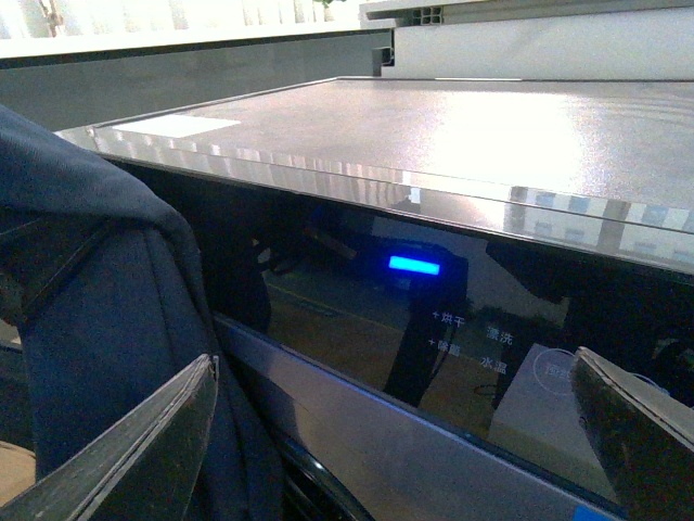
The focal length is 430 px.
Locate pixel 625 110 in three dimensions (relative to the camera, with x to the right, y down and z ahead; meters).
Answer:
(0.239, -0.134, 0.368)

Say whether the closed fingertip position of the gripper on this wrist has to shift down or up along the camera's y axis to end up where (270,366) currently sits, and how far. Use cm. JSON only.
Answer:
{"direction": "down", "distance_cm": 4.7}

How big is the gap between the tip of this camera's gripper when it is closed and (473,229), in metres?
0.08

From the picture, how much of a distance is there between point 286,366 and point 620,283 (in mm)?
203

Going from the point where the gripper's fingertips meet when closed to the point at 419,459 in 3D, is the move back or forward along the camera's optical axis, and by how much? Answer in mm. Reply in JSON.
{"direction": "forward", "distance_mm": 127}

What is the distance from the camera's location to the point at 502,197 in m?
0.19

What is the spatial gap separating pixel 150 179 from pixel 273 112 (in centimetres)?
20.1

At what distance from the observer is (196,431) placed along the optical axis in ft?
0.29

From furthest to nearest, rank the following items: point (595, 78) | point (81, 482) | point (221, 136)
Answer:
point (595, 78), point (221, 136), point (81, 482)

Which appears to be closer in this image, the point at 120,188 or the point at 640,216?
the point at 640,216

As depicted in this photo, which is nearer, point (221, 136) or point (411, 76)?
point (221, 136)

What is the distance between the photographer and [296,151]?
304mm

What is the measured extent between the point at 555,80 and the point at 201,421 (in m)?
0.63

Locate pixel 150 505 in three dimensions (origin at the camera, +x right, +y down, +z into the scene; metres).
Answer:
(-0.034, 0.041, 0.073)

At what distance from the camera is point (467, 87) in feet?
1.80

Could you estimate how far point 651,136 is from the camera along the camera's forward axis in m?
0.28

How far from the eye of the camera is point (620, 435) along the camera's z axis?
7.9cm

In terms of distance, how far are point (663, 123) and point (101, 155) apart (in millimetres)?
423

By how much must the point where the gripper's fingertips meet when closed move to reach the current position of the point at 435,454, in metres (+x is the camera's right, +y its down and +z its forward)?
(0.036, 0.073, 0.117)

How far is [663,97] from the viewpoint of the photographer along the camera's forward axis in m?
0.41

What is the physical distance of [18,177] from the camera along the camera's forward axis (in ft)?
0.69

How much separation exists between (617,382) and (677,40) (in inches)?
24.29

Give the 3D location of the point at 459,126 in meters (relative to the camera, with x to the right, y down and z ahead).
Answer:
(0.090, -0.112, 0.346)

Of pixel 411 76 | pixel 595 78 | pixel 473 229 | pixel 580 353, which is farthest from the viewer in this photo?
pixel 411 76

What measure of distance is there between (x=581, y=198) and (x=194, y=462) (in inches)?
7.13

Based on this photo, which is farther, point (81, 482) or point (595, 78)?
point (595, 78)

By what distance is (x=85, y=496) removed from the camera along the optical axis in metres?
0.06
